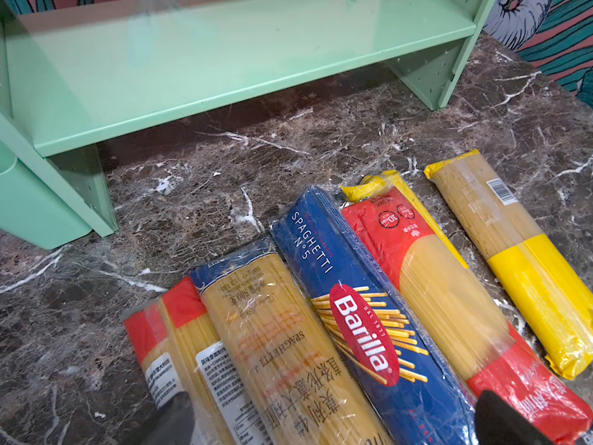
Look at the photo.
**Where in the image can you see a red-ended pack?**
(170, 340)

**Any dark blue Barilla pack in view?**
yes

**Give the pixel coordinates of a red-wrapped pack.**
(453, 296)

